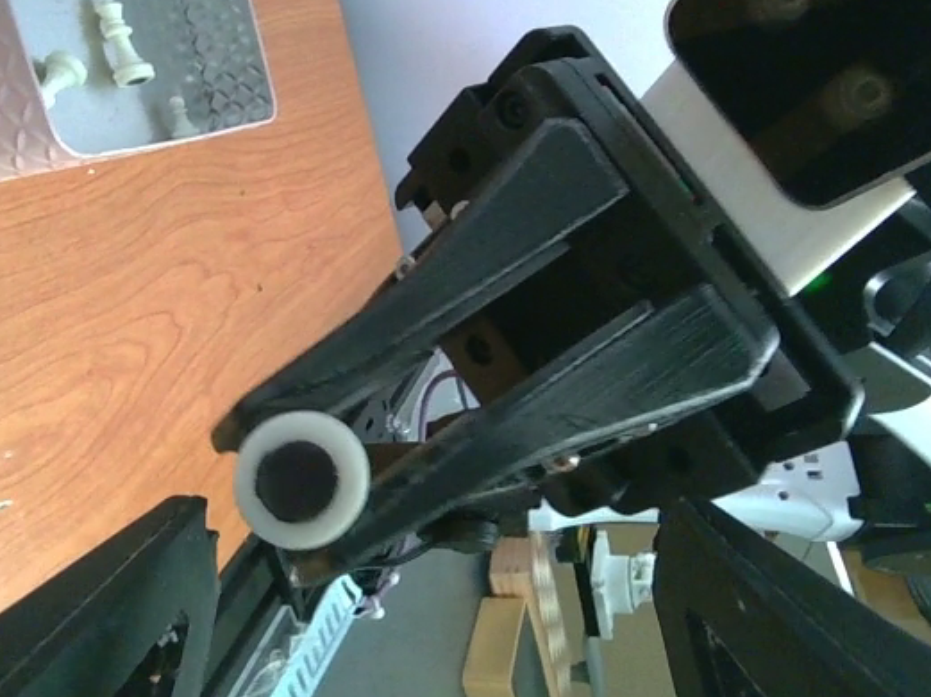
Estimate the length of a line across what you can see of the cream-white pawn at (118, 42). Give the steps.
Real span ~ 4.2 cm
Edges: (98, 2), (138, 82)
Apparent span = sqrt((138 - 98)**2 + (82 - 2)**2) = 89 px
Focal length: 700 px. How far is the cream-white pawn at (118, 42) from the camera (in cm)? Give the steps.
Distance from the camera = focal length * real span / apparent span = 700 * 4.2 / 89 = 33.0 cm
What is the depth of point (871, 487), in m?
0.407
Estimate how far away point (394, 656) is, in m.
0.574
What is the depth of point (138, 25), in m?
0.373
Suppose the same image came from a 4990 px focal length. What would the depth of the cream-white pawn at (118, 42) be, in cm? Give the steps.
Distance from the camera = focal length * real span / apparent span = 4990 * 4.2 / 89 = 235.5 cm
